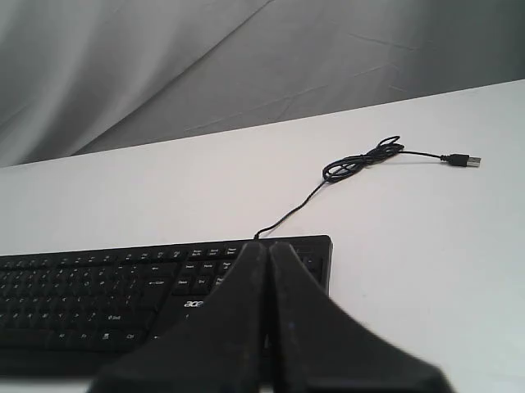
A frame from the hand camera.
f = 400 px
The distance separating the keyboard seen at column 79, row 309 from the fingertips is 0.333 m.
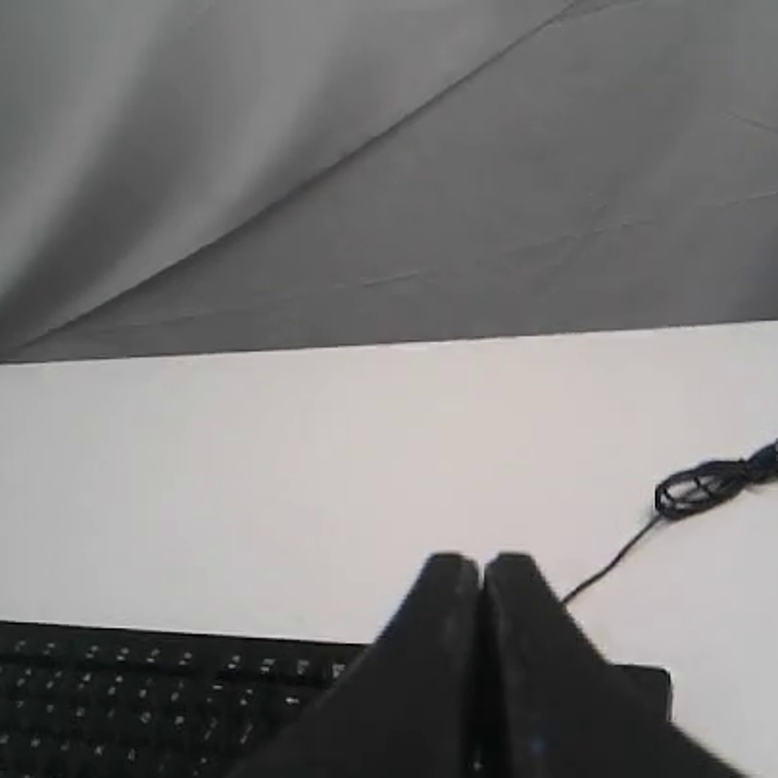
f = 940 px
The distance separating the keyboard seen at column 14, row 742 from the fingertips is 0.431 m.
